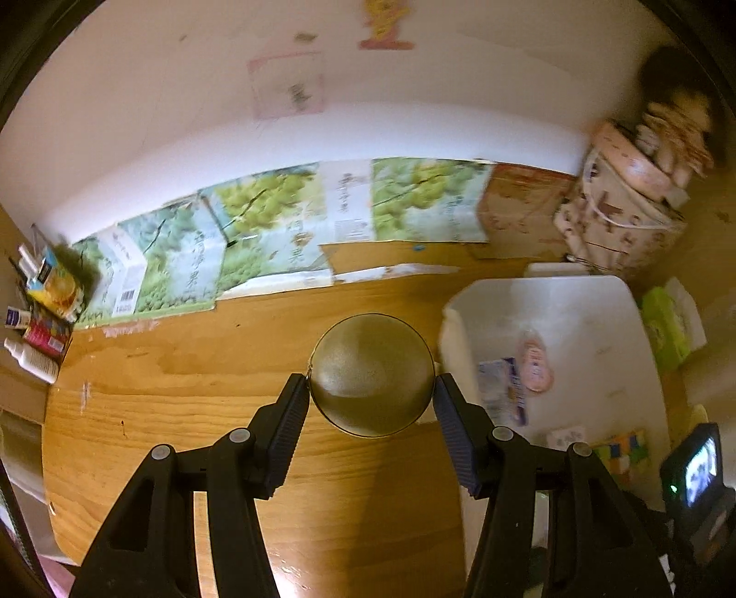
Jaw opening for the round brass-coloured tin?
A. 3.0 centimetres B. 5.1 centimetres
B.
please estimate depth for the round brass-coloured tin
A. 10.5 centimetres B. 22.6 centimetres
A.
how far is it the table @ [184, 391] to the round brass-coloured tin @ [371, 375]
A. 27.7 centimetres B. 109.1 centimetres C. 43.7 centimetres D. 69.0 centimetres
A.
